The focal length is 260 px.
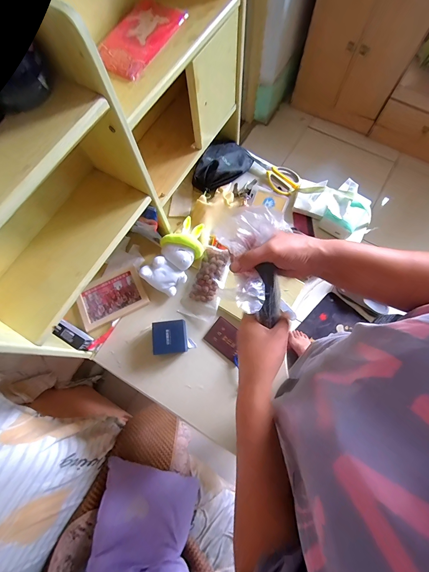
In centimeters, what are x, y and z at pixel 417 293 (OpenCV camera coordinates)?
(25.1, 1.0, 32.3)

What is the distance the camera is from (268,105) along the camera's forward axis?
1.857 metres

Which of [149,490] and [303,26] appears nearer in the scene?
[149,490]

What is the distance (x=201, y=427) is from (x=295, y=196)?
669mm

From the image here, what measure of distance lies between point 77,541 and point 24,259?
0.840 m

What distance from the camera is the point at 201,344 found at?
669 mm

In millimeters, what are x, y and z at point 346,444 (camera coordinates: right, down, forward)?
(99, 118, 196)

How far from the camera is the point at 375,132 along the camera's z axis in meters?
1.754

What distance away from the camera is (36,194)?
1.722 ft

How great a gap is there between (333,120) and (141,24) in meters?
1.963

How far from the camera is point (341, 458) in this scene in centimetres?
19.2

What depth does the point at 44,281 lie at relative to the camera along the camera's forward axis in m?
0.518

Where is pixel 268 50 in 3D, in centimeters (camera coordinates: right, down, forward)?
(32.4, -139.8, 156.3)

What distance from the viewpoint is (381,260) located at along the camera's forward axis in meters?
0.319

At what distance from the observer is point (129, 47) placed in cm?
43.6

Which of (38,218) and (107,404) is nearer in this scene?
(38,218)

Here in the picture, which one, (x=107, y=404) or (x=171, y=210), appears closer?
(x=171, y=210)

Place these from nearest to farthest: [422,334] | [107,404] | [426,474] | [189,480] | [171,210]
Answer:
1. [426,474]
2. [422,334]
3. [171,210]
4. [189,480]
5. [107,404]

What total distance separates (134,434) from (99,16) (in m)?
1.093

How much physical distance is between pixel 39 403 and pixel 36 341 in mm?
491

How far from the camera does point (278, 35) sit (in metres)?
1.470

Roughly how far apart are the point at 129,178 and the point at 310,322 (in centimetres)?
116.8

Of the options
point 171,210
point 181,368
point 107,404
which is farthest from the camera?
point 107,404
